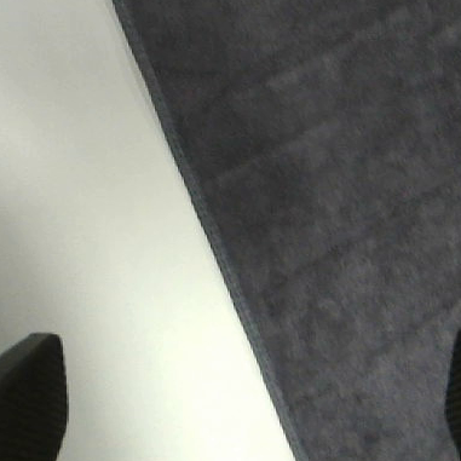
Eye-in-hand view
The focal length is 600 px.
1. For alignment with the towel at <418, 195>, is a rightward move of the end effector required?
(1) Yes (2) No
1
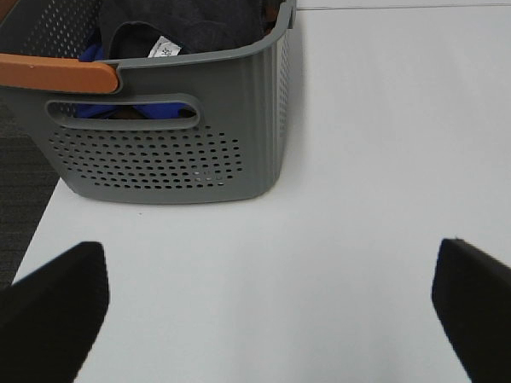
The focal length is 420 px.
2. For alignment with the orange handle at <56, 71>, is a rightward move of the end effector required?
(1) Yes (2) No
2
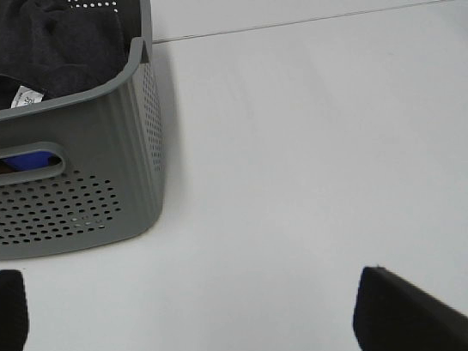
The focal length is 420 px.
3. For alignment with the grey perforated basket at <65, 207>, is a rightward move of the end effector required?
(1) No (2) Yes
1
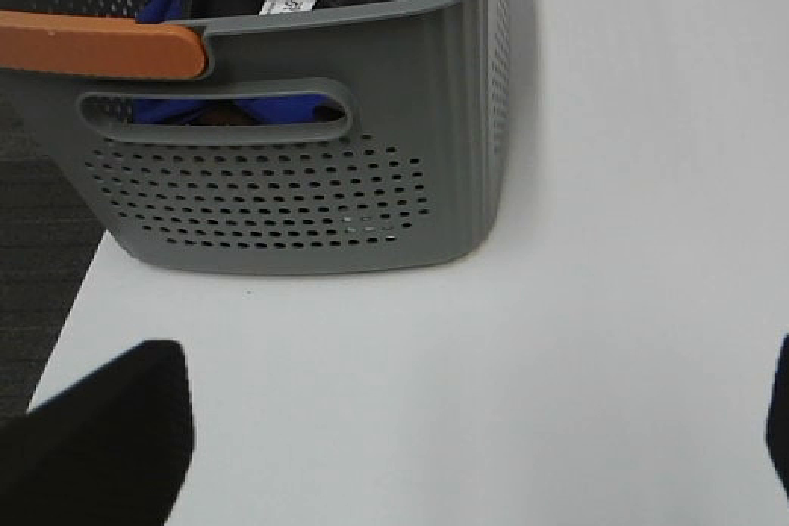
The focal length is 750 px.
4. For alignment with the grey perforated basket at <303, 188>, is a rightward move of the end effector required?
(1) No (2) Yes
1
